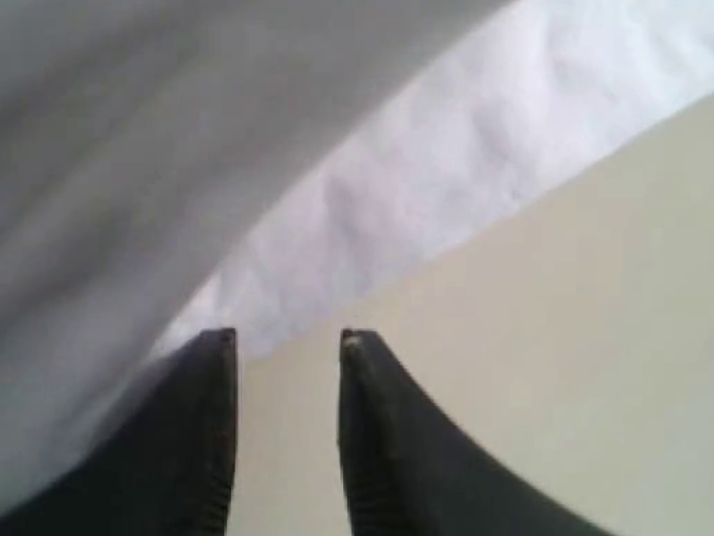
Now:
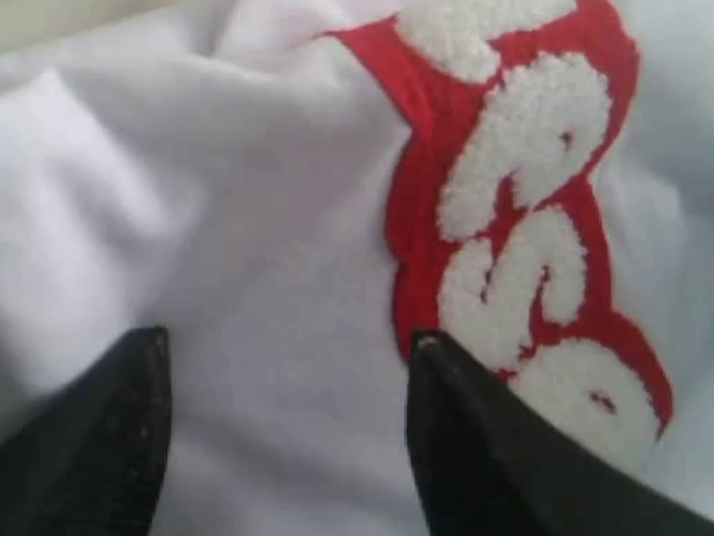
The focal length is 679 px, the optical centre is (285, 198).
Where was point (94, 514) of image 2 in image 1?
on the gripper
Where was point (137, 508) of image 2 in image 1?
on the gripper
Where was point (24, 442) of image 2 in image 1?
on the gripper
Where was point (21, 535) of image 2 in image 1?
on the gripper
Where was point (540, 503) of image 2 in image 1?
on the gripper
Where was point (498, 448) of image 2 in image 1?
on the gripper
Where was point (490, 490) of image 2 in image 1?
on the gripper
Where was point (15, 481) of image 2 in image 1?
on the gripper
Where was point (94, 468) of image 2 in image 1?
on the gripper
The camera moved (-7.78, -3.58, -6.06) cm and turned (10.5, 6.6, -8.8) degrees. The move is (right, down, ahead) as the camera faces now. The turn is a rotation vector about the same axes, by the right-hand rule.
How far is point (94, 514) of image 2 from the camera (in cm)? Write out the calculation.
Same point in image 1: it moves with the camera, so can't triangulate
Estimated depth ~ 7.9 cm
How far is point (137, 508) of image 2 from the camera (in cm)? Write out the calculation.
Same point in image 1: it moves with the camera, so can't triangulate
Estimated depth ~ 9.9 cm
